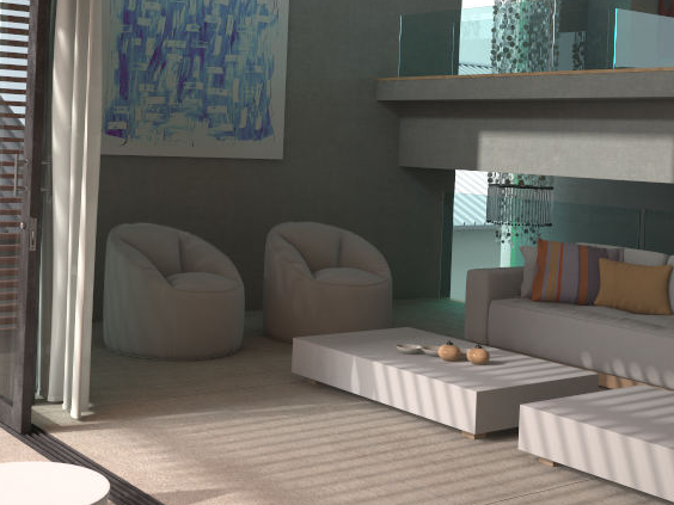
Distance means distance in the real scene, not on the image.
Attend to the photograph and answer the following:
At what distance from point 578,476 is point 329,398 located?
1569 millimetres

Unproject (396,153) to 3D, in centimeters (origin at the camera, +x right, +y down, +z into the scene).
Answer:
(53, -89, 945)

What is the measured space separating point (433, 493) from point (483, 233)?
5238 mm

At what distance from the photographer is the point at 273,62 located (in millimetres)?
8463

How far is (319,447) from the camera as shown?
4.93 metres

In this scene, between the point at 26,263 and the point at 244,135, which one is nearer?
the point at 26,263

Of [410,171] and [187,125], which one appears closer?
[187,125]

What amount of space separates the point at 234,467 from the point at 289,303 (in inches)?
109

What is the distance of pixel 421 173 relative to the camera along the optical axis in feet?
31.7

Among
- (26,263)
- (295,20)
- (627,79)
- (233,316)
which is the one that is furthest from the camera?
(295,20)

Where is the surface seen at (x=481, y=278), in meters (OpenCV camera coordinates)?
(0.95, 0.17, 7.12)

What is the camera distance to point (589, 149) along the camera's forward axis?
25.8 ft

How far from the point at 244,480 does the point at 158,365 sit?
214 cm

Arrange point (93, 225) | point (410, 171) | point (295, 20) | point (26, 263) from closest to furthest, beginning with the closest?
point (26, 263), point (93, 225), point (295, 20), point (410, 171)

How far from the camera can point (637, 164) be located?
7.57 meters

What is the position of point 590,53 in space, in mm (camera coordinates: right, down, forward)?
(1845, -1453, 7712)

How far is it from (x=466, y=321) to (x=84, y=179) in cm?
315

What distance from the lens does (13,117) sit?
491cm

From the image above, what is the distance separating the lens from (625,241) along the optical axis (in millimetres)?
8291

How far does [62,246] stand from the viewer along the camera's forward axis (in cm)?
529

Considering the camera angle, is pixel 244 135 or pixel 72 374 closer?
pixel 72 374

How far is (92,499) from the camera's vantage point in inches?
117

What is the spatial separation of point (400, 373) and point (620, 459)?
1318mm
